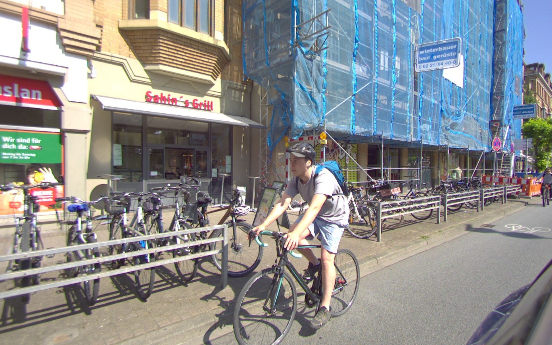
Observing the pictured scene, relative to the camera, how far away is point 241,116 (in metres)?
10.5

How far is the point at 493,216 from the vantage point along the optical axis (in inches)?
365

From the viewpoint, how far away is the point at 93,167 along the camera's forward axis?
7.72m

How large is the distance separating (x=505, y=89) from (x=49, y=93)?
2489 cm

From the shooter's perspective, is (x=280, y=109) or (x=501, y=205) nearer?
(x=280, y=109)

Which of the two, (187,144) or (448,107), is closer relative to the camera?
(187,144)

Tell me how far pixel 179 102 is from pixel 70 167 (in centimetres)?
391

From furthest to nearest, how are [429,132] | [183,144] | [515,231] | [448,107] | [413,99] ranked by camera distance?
[448,107] > [429,132] > [413,99] > [183,144] > [515,231]

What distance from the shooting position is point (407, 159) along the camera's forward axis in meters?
16.2

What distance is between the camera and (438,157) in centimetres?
1904

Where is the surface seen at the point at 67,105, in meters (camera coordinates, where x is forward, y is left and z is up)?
(6.08, 4.36, 1.31)

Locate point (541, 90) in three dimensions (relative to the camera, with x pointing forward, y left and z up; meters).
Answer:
(44.22, -41.65, 11.74)

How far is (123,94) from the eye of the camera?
322 inches

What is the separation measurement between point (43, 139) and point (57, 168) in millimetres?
646

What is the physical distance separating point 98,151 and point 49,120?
127 centimetres

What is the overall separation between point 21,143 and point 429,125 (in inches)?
578

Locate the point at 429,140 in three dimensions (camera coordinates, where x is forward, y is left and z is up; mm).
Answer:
(13317, -7329, 1307)

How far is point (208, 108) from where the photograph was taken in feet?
32.3

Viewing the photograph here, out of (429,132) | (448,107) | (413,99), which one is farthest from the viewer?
(448,107)

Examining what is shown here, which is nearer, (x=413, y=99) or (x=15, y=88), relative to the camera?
(x=15, y=88)

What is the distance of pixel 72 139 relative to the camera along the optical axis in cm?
615

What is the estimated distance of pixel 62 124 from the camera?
600cm

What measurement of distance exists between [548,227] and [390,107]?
19.2 ft
